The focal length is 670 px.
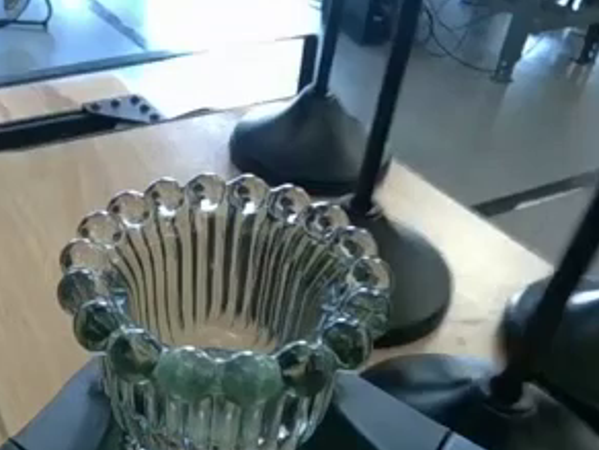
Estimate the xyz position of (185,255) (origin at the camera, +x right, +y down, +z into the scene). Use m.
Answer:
(-0.018, 0.005, 0.106)

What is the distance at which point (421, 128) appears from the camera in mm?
2785

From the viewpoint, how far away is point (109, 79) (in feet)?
2.232

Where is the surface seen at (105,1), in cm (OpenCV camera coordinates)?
(-104.5, -121.1, 356.6)

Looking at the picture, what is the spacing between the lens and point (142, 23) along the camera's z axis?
3320 mm

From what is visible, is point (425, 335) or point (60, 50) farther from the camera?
point (60, 50)

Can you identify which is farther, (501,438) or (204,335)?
(501,438)

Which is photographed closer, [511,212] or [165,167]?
[165,167]

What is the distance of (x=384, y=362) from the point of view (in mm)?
196

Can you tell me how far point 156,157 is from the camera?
11.28 inches

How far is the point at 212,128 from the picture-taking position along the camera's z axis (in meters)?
0.316

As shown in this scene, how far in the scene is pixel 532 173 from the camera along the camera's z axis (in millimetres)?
2575

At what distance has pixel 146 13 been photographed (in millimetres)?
3471

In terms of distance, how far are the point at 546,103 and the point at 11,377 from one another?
3.205 m

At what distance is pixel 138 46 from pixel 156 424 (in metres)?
3.201

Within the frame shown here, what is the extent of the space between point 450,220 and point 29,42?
3.103 m

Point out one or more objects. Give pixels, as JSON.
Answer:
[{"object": "ribbed glass holder", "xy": [226, 354]}]

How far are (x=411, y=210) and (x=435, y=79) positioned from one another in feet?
10.086
